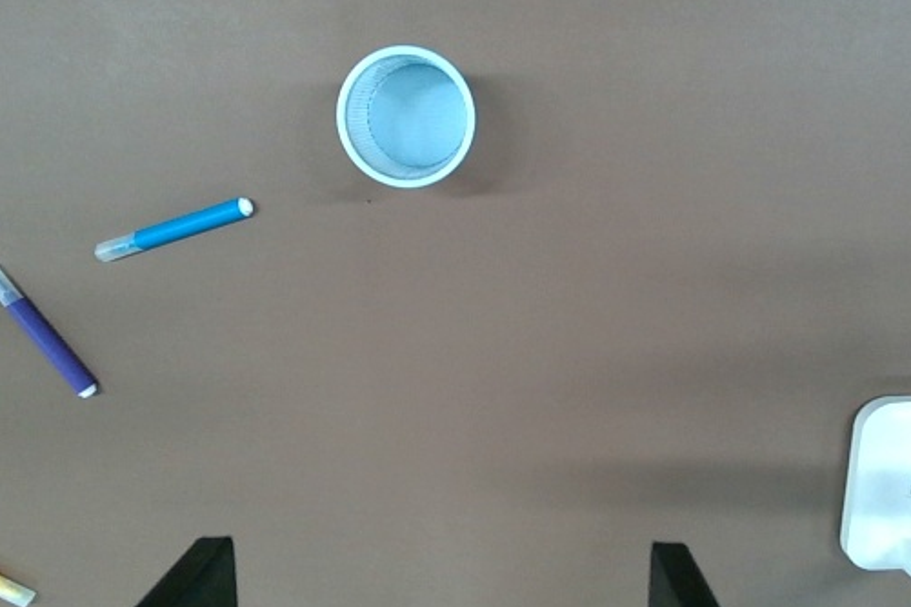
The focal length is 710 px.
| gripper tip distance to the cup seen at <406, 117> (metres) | 0.439 |
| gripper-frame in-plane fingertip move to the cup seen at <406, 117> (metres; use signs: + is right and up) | (-0.056, 0.157) |
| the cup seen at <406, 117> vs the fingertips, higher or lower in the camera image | higher |
